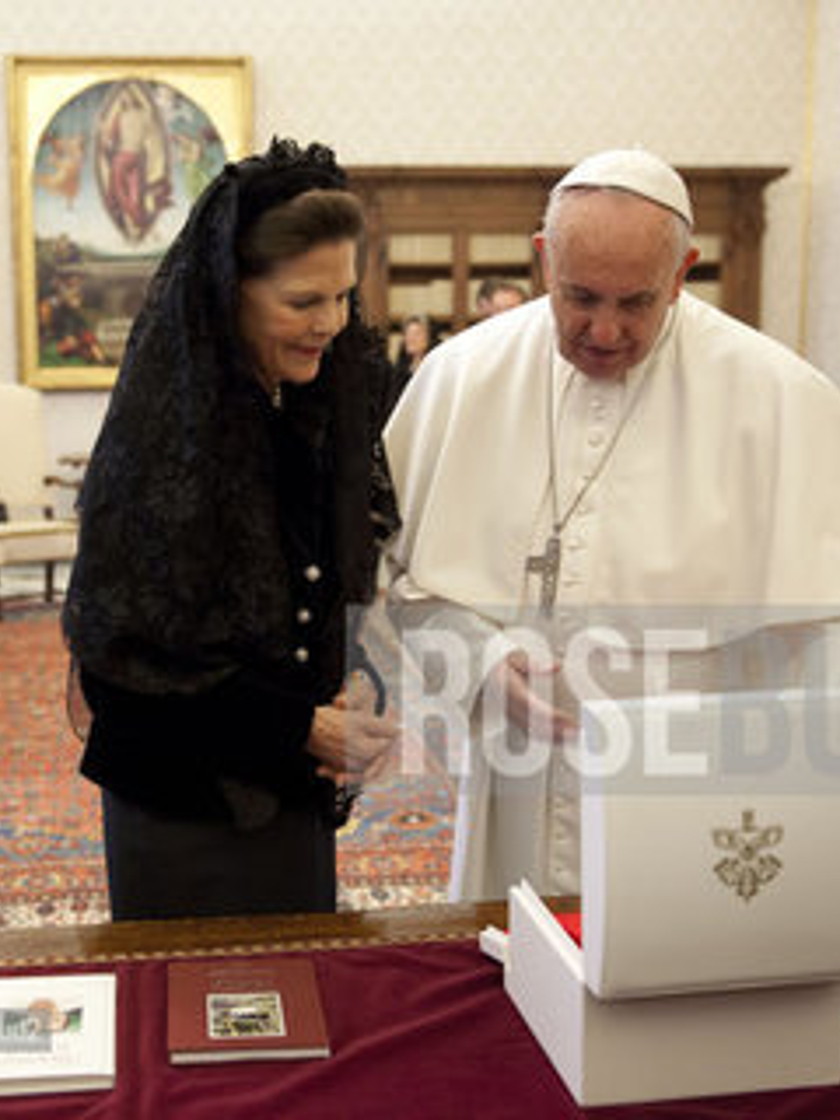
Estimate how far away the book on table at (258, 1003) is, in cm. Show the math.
Opposite edges: (166, 1015), (324, 1009)
Real size ≈ 16.0 cm
Size in the image = sqrt((324 - 166)^2 + (1015 - 1009)^2) = 158 px
Focal length ≈ 1270 px
Depth = focal length * real size / size in the image = 1270 * 16.0 / 158 = 128.6 cm
